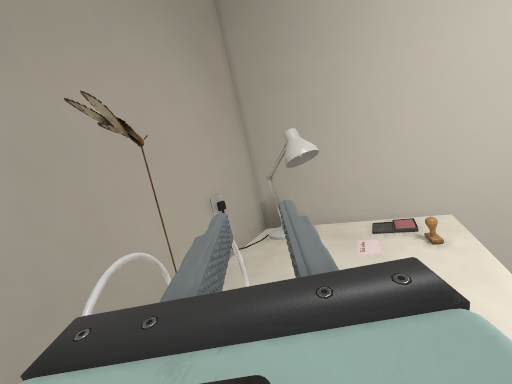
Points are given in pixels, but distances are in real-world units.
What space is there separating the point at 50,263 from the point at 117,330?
602 millimetres

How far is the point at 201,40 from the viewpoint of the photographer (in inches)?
42.96

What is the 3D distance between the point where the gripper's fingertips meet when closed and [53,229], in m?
0.557

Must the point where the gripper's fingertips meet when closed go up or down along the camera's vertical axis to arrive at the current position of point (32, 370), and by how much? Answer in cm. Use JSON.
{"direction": "down", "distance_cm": 2.3}

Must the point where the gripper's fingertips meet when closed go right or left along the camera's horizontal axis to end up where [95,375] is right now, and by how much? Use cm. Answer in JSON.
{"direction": "left", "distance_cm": 3.6}

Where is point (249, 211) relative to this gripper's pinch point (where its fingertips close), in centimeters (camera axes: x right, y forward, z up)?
(-3.4, 105.6, -8.1)

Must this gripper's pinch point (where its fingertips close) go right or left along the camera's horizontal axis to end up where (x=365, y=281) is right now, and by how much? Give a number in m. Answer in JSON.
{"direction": "right", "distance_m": 0.031}

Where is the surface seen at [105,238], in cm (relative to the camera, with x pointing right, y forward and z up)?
(-39.0, 60.1, -12.1)

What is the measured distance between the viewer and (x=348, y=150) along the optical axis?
108.2 centimetres

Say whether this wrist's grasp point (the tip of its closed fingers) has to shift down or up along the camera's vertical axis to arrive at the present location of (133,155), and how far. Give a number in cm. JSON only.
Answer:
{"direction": "up", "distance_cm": 13.4}

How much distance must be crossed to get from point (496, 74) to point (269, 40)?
91.1 centimetres

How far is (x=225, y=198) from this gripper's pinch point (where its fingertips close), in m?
0.900

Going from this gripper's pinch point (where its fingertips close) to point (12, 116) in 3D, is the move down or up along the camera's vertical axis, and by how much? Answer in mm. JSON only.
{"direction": "up", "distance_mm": 179}

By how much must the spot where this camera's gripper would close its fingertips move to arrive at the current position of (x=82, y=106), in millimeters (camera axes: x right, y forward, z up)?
(-161, 31, 102)

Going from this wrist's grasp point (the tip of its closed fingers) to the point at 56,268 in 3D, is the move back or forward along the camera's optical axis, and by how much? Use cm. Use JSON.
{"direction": "forward", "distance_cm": 32.2}

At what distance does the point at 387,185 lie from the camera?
1.037 m

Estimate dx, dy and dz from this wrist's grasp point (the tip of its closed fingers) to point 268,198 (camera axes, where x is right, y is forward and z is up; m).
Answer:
(0.072, 1.137, -0.014)

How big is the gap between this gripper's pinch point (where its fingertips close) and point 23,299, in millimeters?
563

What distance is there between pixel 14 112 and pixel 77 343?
65.2cm

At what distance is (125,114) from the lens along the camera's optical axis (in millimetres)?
701
